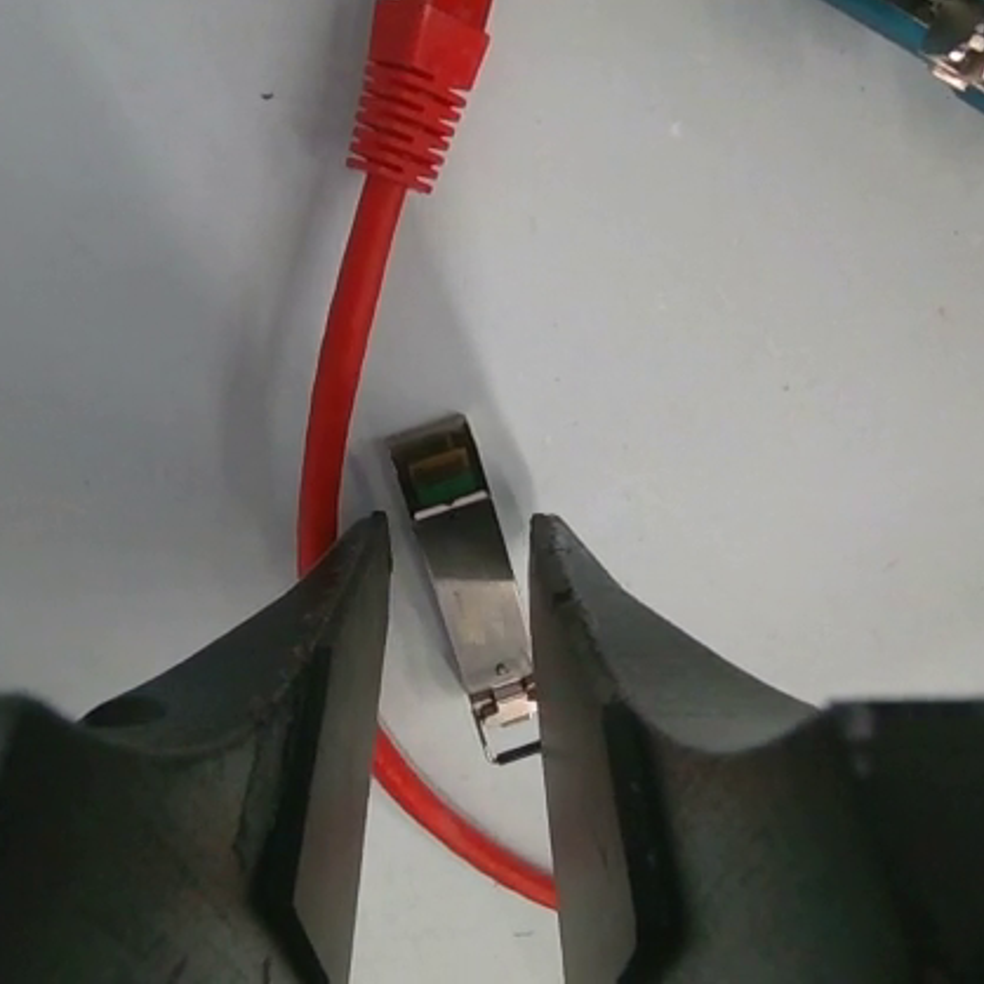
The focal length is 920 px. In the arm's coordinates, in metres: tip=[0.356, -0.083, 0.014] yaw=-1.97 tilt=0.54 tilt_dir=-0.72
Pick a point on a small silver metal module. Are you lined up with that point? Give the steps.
Small silver metal module: pixel (460, 575)
Spot straight below the gripper: (453, 535)
Offset right in the image ≈ 0.001 m
Offset up in the image ≈ -0.008 m
Image right, in the arm's axes = (cos(yaw), sin(yaw)) = (cos(-1.97), sin(-1.97)) = (-0.389, -0.921)
Image up, in the arm's axes = (-sin(yaw), cos(yaw)) = (0.921, -0.389)
Move = offset right × image right + offset up × image up = 0.001 × (-0.389, -0.921) + (-0.008) × (0.921, -0.389) = (-0.008, 0.002) m
Goal = tip + move = (0.356, -0.083) + (-0.008, 0.002) = (0.348, -0.081) m
Length of the move = √((-0.008)² + 0.002²) = 0.008 m
Lined up (within 0.02 m)? 0.008 < 0.02, so yes
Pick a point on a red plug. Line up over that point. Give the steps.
Red plug: pixel (429, 41)
Spot straight below the gripper: (453, 535)
Offset right in the image ≈ -0.004 m
Offset up in the image ≈ 0.073 m
Image right, in the arm's axes = (cos(yaw), sin(yaw)) = (cos(-1.97), sin(-1.97)) = (-0.389, -0.921)
Image up, in the arm's axes = (-sin(yaw), cos(yaw)) = (0.921, -0.389)
Move = offset right × image right + offset up × image up = -0.004 × (-0.389, -0.921) + 0.073 × (0.921, -0.389) = (0.069, -0.025) m
Goal = tip + move = (0.356, -0.083) + (0.069, -0.025) = (0.425, -0.108) m
Length of the move = √(0.069² + (-0.025)²) = 0.073 m
Lined up before the move (within 0.02 m)? 0.073 ≥ 0.02, so no
